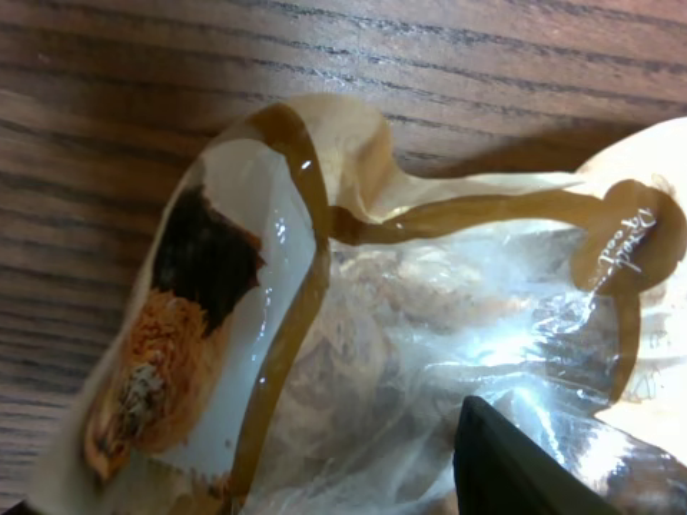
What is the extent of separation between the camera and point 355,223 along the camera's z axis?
0.095 m

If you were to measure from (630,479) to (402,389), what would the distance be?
0.233 feet

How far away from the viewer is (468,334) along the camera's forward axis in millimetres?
106

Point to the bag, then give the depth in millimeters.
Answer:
(328, 329), 98 millimeters

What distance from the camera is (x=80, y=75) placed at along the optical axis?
0.080 meters

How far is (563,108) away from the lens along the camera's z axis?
0.104m

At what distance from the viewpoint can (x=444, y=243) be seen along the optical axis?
0.099m

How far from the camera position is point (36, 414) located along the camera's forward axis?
3.75 inches

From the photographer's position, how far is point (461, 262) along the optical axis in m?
0.100

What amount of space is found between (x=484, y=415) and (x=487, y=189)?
0.045 m

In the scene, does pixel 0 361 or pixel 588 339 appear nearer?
pixel 0 361

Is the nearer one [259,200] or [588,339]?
[259,200]

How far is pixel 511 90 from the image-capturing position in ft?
0.328

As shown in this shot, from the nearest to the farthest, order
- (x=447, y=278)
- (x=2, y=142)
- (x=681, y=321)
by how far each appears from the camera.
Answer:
1. (x=2, y=142)
2. (x=447, y=278)
3. (x=681, y=321)

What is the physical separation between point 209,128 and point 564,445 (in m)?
0.113

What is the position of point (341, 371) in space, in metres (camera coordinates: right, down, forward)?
(-0.001, 0.024, 0.099)

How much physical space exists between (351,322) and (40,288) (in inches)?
2.48

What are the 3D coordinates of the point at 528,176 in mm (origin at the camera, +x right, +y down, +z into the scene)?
(40, -17, 103)
